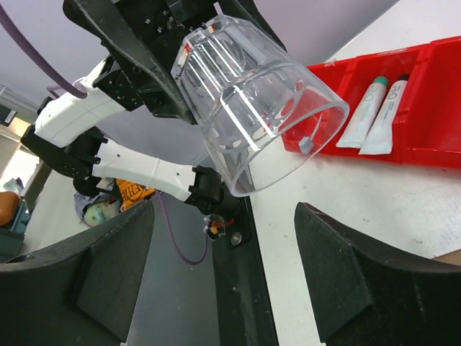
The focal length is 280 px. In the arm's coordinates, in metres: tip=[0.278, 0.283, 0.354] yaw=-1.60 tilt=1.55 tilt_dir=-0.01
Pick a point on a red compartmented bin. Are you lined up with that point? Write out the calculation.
Red compartmented bin: at (426, 125)
Spot straight below the gripper: (425, 316)
Gap right in the picture: about 0.106 m
Gap up in the picture: about 0.241 m
Picture right, in the arm's axes = (cos(yaw), sin(yaw)) = (cos(-1.60), sin(-1.60)) = (-0.029, -1.000)
Picture up, in the arm's axes = (-sin(yaw), cos(yaw)) = (1.000, -0.029)
Move = gap right * picture right + gap up * picture up = 0.106 * (-0.029, -1.000) + 0.241 * (1.000, -0.029) = (0.238, -0.113) m
New position = tip + move = (0.278, 0.283) + (0.238, -0.113) = (0.516, 0.170) m
Distance to move = sqrt(0.238^2 + (-0.113)^2) = 0.263 m
Lined up (within 0.02 m)? 0.263 >= 0.02, so no
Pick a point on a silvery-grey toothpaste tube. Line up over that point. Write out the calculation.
Silvery-grey toothpaste tube: at (353, 138)
Spot straight below the gripper: (425, 316)
Gap right in the picture: about 0.007 m, after correcting for the viewing angle (in raw pixels, the point is left of the landing spot)
Gap up in the picture: about 0.265 m
Picture right, in the arm's axes = (cos(yaw), sin(yaw)) = (cos(-1.60), sin(-1.60)) = (-0.029, -1.000)
Picture up, in the arm's axes = (-sin(yaw), cos(yaw)) = (1.000, -0.029)
Move = gap right * picture right + gap up * picture up = 0.007 * (-0.029, -1.000) + 0.265 * (1.000, -0.029) = (0.265, -0.015) m
New position = tip + move = (0.278, 0.283) + (0.265, -0.015) = (0.543, 0.268) m
Distance to move = sqrt(0.265^2 + (-0.015)^2) = 0.265 m
Lined up before the move (within 0.02 m)? 0.265 >= 0.02, so no
